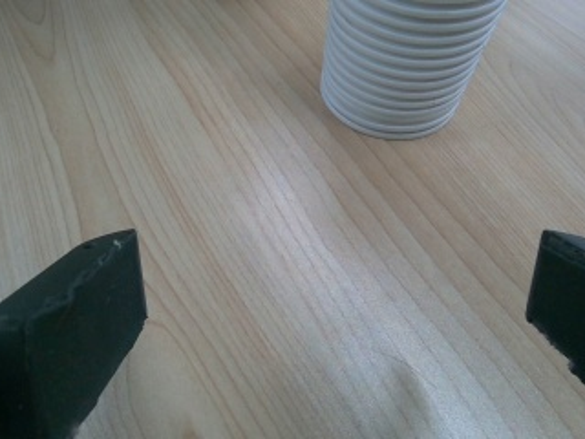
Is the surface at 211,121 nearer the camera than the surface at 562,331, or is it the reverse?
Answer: the surface at 562,331
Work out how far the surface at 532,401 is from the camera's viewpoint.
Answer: about 13.3 cm
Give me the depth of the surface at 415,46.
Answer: about 15.2 cm
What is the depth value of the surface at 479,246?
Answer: about 16.5 cm
